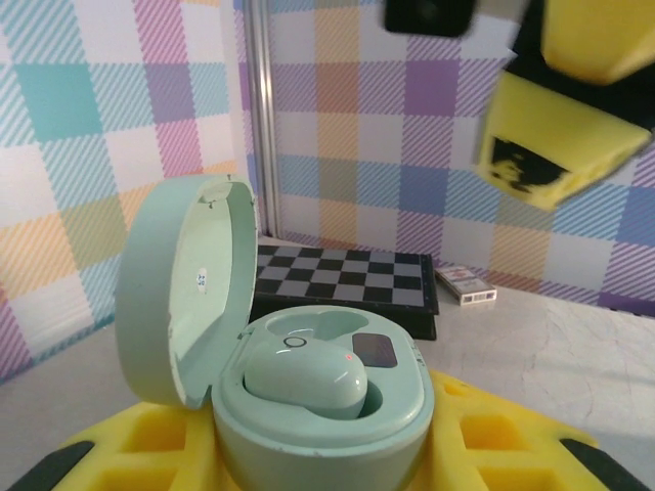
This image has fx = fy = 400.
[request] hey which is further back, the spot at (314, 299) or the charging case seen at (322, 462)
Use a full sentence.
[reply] For the spot at (314, 299) versus the charging case seen at (322, 462), the deeper object is the spot at (314, 299).
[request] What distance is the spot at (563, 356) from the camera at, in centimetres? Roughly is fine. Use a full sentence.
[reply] The spot at (563, 356) lies at roughly 49 cm from the camera.
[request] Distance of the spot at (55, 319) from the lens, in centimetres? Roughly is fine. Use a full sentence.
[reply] Seen from the camera, the spot at (55, 319) lies at a depth of 54 cm.
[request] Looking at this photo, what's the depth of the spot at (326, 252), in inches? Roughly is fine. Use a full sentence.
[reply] The distance between the lens and the spot at (326, 252) is 27 in.
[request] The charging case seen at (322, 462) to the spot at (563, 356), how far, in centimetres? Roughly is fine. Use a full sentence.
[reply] In the real scene, the charging case seen at (322, 462) and the spot at (563, 356) are separated by 53 cm, point to point.
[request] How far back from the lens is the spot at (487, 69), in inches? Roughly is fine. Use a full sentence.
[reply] In camera coordinates, the spot at (487, 69) has a depth of 24 in.
